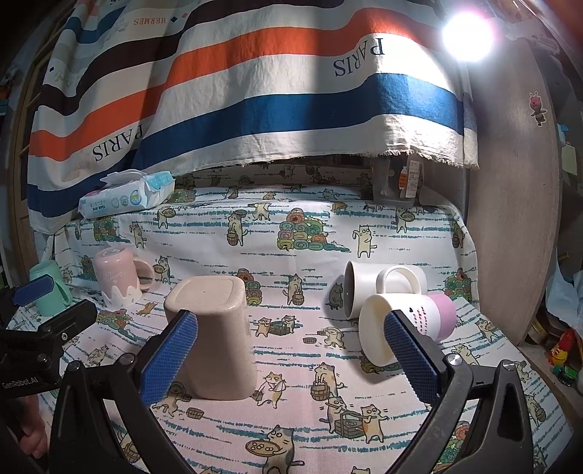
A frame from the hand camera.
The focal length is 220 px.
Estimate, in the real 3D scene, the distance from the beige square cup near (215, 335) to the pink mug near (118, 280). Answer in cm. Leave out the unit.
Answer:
26.3
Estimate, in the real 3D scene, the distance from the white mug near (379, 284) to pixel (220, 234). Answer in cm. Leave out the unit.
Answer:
23.9
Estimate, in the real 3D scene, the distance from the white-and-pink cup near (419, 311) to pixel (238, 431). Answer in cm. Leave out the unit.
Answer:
20.2
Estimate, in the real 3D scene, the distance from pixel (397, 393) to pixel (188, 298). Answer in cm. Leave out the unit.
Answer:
21.2
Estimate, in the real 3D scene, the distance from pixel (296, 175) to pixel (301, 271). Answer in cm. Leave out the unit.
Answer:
22.4
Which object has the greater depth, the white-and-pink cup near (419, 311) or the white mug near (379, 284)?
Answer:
white mug
